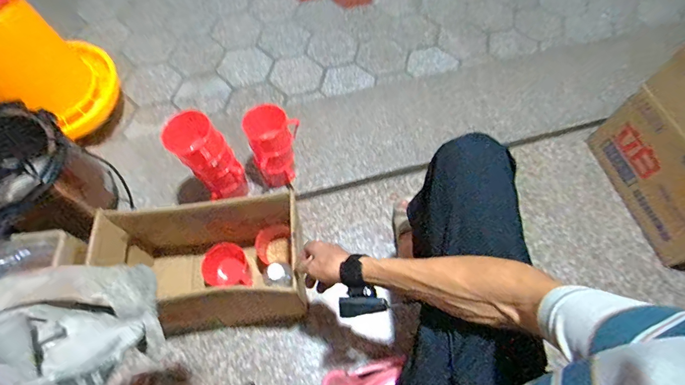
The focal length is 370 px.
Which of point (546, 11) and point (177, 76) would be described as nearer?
point (177, 76)

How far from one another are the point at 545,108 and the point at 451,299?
0.88m

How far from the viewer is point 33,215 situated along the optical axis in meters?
0.71

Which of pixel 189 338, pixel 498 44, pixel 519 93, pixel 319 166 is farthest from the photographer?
pixel 498 44

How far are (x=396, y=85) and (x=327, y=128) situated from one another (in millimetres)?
251

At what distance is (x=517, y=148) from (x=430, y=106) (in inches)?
11.11

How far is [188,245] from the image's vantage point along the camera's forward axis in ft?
2.89

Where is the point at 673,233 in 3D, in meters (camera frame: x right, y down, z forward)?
(0.813, 0.101, 0.904)

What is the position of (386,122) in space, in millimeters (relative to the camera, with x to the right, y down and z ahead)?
(125, -200, 1059)

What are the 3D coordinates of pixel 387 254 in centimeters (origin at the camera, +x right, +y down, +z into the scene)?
(11.5, 16.0, 94.9)

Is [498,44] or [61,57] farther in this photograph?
[498,44]

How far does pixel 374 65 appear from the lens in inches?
47.70

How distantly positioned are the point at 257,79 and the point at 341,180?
1.526 feet

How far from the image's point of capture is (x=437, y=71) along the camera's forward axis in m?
1.18

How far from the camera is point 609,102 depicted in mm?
1069

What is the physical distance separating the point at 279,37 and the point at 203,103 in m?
0.36

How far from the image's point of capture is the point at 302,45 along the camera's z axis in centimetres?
123.5

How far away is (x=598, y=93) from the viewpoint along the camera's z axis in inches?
42.72

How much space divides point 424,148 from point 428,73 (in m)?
0.31

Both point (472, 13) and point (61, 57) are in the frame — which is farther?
point (472, 13)

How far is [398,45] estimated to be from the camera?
4.091 feet

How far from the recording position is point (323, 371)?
0.82 metres

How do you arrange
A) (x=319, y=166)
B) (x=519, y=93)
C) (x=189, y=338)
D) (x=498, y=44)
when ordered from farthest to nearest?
(x=498, y=44), (x=519, y=93), (x=319, y=166), (x=189, y=338)
